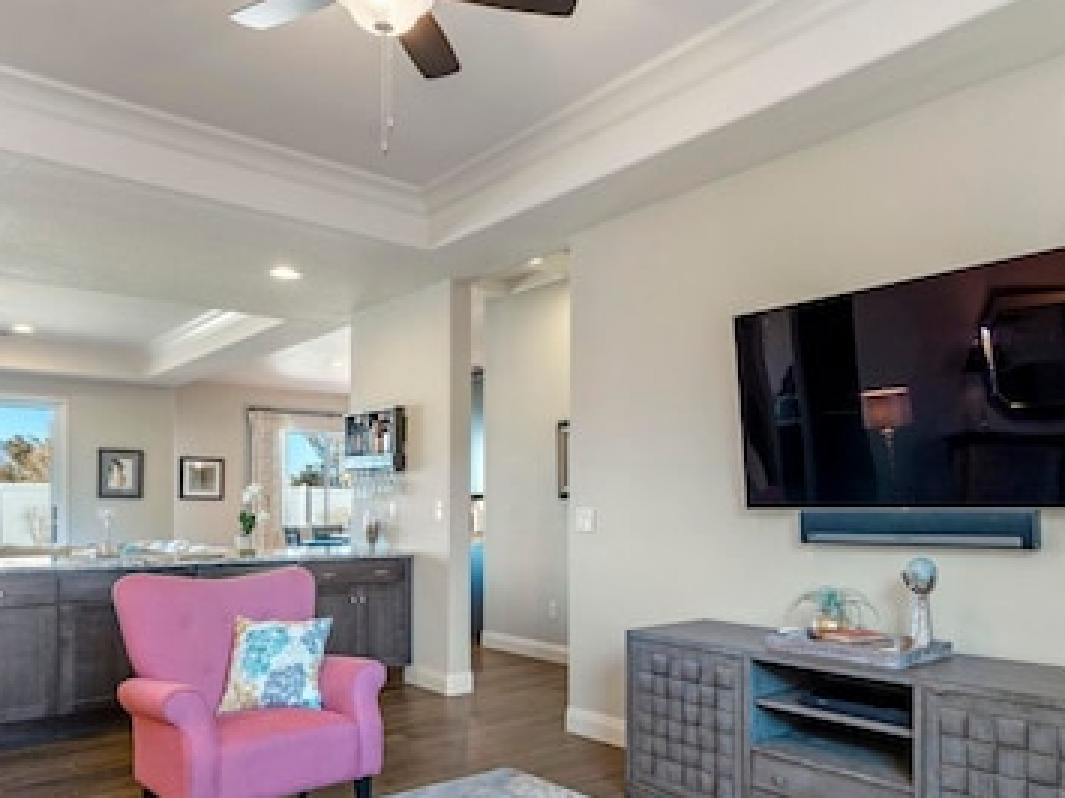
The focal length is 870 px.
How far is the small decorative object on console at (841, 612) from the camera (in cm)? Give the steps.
Edges: (792, 616), (876, 610)
Physical size ≈ 30.9 cm
Apparent size = sqrt((876 - 792)^2 + (616 - 610)^2) = 84 px
Depth = focal length * physical size / apparent size = 870 * 30.9 / 84 = 320.0 cm
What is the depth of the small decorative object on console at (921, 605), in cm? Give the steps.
Edges: (914, 556), (932, 659)
Physical size ≈ 34.2 cm
Apparent size = sqrt((932 - 914)^2 + (659 - 556)^2) = 105 px
Depth = focal length * physical size / apparent size = 870 * 34.2 / 105 = 283.4 cm
